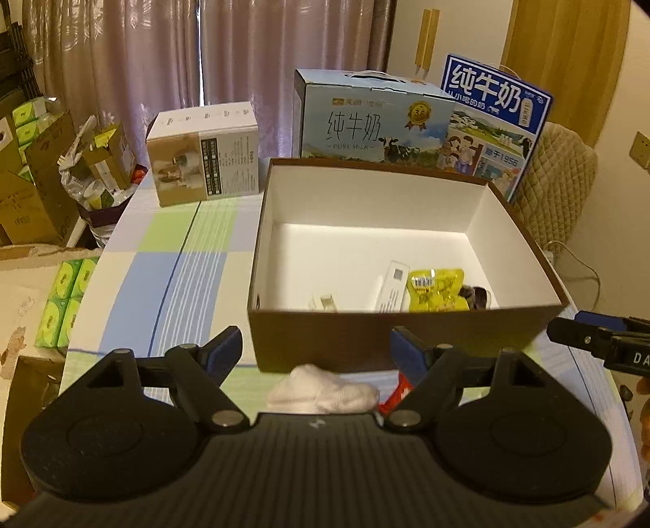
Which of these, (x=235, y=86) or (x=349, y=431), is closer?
(x=349, y=431)

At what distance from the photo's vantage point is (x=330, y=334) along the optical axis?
0.813 feet

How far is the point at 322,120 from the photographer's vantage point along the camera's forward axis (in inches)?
17.63

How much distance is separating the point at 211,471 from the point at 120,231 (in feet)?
1.651

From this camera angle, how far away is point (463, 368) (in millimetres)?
83

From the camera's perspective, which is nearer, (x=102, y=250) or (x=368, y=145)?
(x=368, y=145)

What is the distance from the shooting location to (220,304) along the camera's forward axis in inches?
14.26

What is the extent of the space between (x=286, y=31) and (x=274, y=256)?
46.97 inches

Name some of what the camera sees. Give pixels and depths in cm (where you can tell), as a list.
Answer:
- red-and-white packet [400, 396]
- white-and-tan box [202, 154]: 43.5 cm
- checked tablecloth [170, 264]: 39.5 cm
- white crumpled cloth [322, 392]: 23.9 cm
- white slim carton [392, 286]: 35.2 cm
- yellow snack packet [437, 288]: 36.9 cm

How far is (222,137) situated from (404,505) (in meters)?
0.477

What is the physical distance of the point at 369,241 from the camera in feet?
1.509

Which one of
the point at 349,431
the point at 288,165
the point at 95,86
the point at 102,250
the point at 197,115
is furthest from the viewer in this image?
the point at 95,86

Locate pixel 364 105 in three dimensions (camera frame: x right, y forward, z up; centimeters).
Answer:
(7.5, 43.9, 24.5)

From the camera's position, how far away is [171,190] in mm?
462

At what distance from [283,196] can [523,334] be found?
372mm

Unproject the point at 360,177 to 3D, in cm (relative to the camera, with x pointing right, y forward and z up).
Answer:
(6.0, 41.4, 11.3)

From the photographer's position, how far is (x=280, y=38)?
42.96 inches

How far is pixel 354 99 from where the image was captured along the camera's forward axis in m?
0.429
